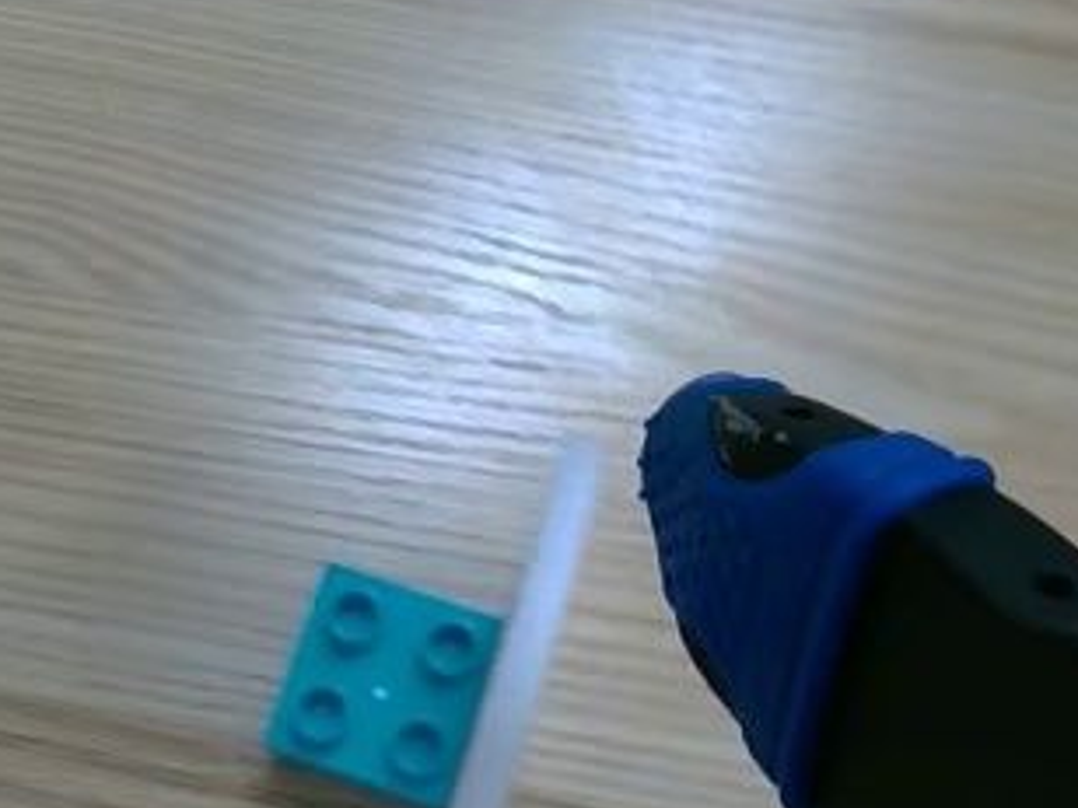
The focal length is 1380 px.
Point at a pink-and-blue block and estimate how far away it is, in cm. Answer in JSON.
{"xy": [379, 694], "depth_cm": 22.3}
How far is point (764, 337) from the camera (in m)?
0.27
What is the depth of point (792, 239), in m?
0.28
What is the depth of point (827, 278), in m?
0.27
